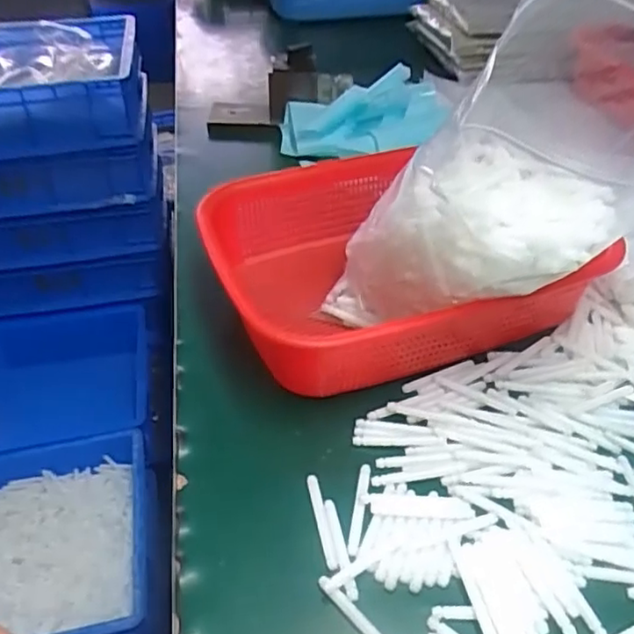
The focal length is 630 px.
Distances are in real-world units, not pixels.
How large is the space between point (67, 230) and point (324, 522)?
0.86m

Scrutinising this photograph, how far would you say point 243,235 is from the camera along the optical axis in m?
0.53

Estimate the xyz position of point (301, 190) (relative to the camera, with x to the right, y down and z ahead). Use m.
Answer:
(-0.013, -0.106, 0.531)

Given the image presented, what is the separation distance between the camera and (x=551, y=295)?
423 millimetres

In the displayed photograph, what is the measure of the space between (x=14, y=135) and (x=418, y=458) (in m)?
0.86

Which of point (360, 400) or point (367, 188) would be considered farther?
point (367, 188)

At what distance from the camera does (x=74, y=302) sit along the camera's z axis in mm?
1166

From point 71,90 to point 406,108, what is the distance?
0.54m

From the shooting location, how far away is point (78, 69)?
3.315 ft

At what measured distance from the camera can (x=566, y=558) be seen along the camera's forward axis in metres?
0.35

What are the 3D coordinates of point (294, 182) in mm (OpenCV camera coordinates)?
(-18, -111, 524)

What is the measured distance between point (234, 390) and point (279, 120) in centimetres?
37.6

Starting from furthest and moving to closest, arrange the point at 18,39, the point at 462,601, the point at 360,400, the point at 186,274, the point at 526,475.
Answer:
the point at 18,39, the point at 186,274, the point at 360,400, the point at 526,475, the point at 462,601

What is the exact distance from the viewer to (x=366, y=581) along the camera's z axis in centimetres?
34.2

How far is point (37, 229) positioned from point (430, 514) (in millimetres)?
912

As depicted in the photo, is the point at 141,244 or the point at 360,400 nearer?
the point at 360,400

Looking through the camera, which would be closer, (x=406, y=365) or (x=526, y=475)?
(x=526, y=475)

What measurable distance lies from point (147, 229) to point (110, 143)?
176mm

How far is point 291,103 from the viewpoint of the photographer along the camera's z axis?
2.293 feet

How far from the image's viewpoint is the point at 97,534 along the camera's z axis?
2.915 feet

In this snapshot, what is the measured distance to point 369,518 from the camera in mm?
364

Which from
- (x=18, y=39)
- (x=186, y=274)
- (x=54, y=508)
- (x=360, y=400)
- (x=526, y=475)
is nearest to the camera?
(x=526, y=475)

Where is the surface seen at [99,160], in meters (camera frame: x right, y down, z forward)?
(-0.350, -0.252, 1.021)
